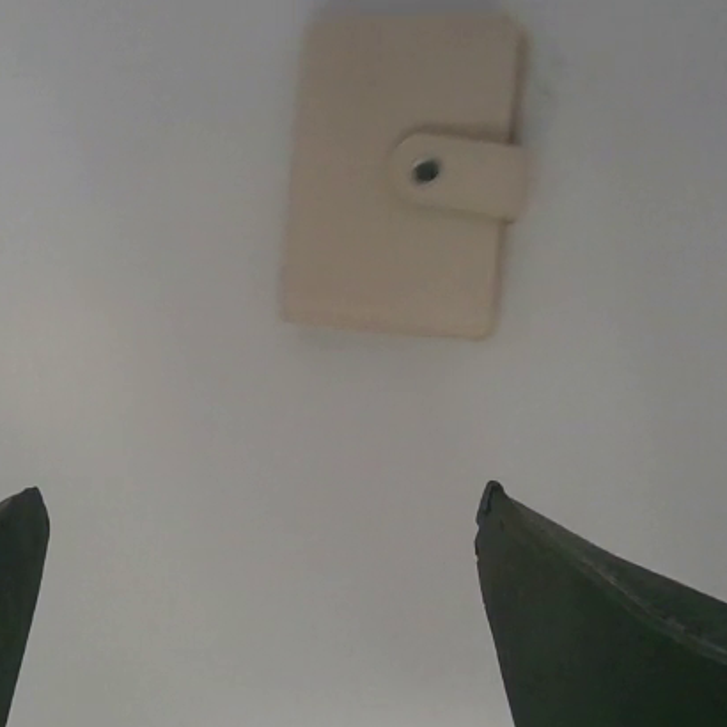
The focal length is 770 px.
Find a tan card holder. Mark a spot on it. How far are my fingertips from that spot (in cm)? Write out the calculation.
Where the fingertips would meet: at (259, 507), depth: about 14.9 cm
Tan card holder: at (408, 167), depth: about 26.6 cm
Ahead = object depth - fingertip depth = 26.6 - 14.9 = 11.7 cm
Right of the fingertips: about 5.1 cm
Down from the fingertips: about -10.5 cm
Straight-line distance = sqrt(ahead^2 + right^2 + down^2) = sqrt(11.7^2 + 5.1^2 + (-10.5)^2) = 16.5 cm
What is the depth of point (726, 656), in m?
0.073
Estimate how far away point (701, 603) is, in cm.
9.2
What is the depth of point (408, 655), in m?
0.284
